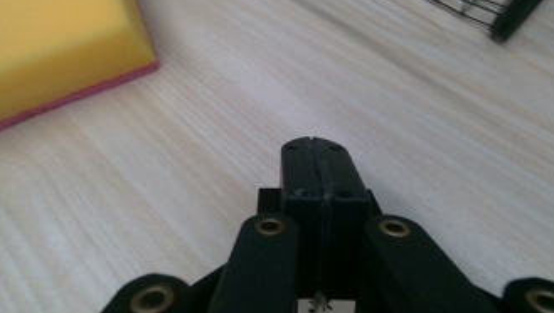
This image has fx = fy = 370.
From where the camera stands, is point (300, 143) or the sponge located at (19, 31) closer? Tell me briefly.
Point (300, 143) is closer.
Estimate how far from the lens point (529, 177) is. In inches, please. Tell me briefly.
I'd estimate 5.0 inches.
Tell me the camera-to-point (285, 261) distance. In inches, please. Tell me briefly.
2.4 inches.
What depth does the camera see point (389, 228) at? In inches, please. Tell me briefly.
It's 2.9 inches away.
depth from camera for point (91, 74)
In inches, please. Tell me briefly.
Depth: 5.7 inches.
